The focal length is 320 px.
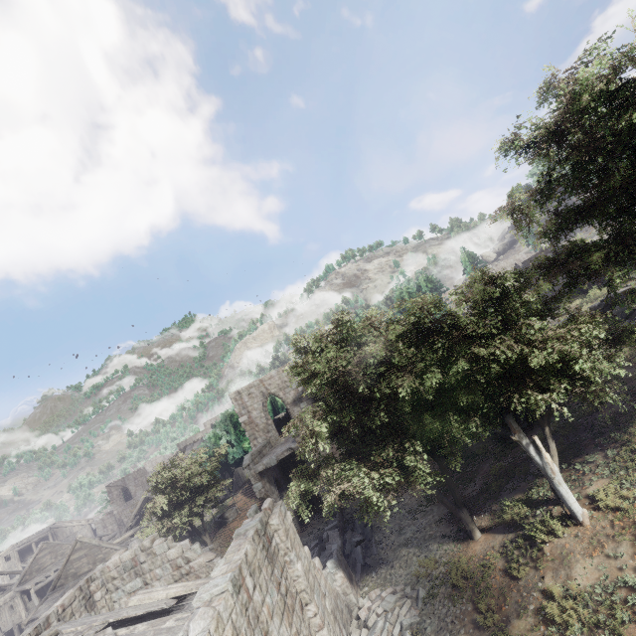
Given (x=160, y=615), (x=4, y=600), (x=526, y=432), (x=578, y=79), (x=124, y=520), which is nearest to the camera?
(x=578, y=79)

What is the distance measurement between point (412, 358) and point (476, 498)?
9019mm

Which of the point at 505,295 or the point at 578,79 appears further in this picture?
the point at 505,295

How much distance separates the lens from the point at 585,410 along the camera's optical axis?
14195 millimetres

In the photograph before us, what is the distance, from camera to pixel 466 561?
11.8 metres

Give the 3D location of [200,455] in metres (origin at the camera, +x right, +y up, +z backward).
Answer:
(-10.04, -11.73, -27.11)

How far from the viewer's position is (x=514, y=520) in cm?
1209

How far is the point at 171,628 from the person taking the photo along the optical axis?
8.68m

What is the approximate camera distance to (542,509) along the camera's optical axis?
10.5 meters

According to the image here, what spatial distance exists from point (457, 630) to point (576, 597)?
3.75 meters

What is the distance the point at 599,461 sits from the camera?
37.0 ft

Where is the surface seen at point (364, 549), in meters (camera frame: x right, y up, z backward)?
(2.39, -11.95, -16.45)

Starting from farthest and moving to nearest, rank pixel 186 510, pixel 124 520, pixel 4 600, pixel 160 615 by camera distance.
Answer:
pixel 124 520, pixel 4 600, pixel 186 510, pixel 160 615

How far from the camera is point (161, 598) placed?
1093cm

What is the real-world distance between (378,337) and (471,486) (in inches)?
356

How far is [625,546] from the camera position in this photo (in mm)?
8531

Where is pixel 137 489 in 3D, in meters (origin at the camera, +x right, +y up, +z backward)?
(-32.22, -30.63, -56.81)

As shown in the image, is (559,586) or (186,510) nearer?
(559,586)

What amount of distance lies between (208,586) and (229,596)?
68 cm

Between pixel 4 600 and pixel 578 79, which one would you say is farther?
pixel 4 600

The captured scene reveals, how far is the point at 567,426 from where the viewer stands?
13.9 metres

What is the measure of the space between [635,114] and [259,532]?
47.5ft

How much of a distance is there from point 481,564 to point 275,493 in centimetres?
1308
